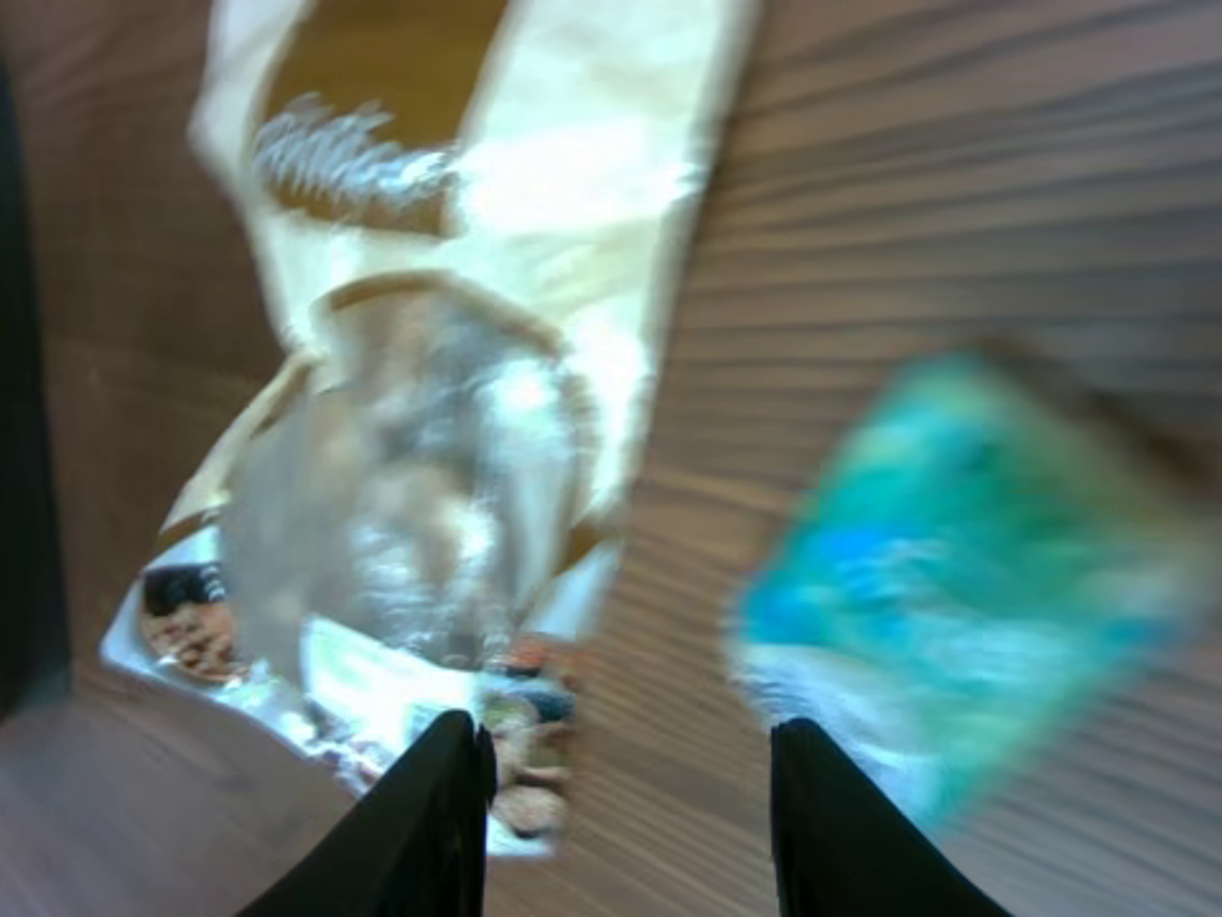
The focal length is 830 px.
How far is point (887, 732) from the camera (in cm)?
13.3
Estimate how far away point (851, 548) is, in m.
0.135
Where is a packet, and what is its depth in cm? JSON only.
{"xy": [999, 561], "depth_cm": 12.0}
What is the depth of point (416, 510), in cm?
20.3
